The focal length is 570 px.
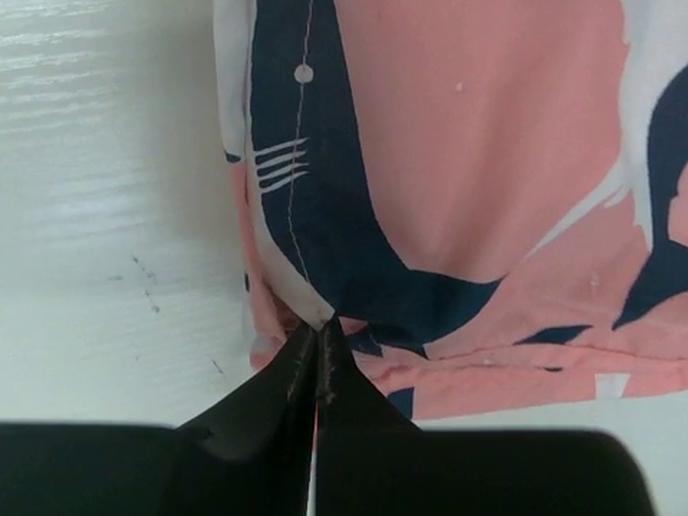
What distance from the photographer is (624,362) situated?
198 mm

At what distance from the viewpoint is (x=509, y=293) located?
17.1 centimetres

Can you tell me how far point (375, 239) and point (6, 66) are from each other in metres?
0.09

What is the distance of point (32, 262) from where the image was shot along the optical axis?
13.8 centimetres

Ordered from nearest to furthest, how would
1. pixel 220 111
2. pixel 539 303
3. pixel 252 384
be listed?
pixel 252 384, pixel 220 111, pixel 539 303

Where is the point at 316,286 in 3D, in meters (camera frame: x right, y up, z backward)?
(-0.007, -0.008, -0.154)

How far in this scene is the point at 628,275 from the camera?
0.583 ft

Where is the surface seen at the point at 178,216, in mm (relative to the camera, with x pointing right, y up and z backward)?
(-41, 10, -140)

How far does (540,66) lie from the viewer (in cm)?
13.3

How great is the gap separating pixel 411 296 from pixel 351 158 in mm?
47

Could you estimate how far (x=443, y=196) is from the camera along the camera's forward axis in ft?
0.48

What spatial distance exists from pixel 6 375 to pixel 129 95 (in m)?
0.09

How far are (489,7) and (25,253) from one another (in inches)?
4.83

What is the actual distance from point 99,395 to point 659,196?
0.582ft

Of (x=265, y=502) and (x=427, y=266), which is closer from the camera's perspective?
(x=265, y=502)

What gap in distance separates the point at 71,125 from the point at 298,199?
0.05m

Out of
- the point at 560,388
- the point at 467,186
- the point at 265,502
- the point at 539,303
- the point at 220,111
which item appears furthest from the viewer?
the point at 560,388

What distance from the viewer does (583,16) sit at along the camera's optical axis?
0.422ft

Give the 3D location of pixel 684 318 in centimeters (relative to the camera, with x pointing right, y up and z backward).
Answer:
(11.3, -2.0, -18.5)

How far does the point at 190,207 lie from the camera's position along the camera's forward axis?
0.455 ft

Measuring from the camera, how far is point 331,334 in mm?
130

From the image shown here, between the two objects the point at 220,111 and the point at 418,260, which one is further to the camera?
the point at 418,260

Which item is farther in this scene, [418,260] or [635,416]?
[635,416]
